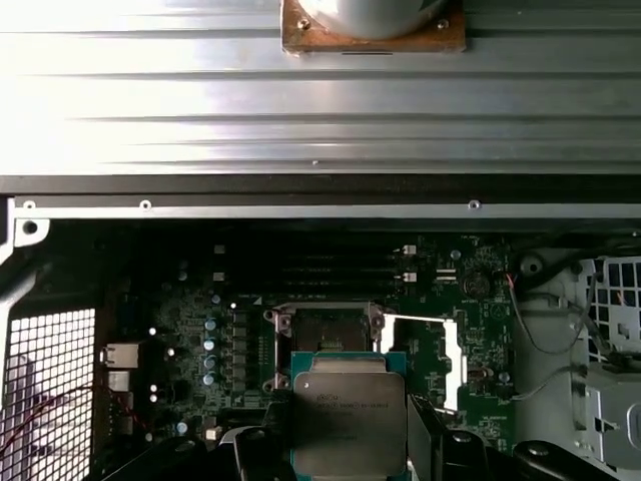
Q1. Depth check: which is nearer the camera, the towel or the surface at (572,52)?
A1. I can't see the towel here.

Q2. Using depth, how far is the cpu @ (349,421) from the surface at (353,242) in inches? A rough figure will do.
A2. ~7 in

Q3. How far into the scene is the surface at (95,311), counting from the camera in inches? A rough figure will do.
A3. Somewhere near 11 in.

